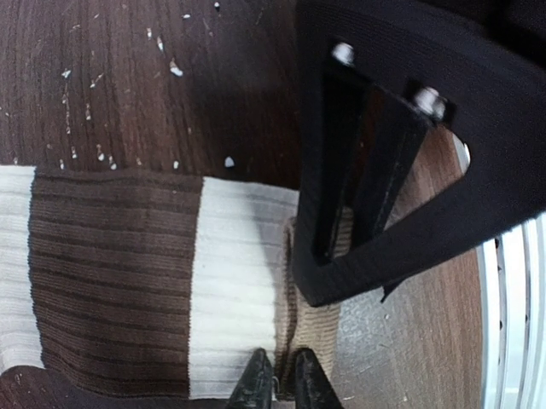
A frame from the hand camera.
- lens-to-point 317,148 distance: 65 millimetres
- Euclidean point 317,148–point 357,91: 17 millimetres
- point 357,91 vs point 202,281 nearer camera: Point 357,91
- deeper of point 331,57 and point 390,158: Point 390,158
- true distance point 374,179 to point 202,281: 66 millimetres
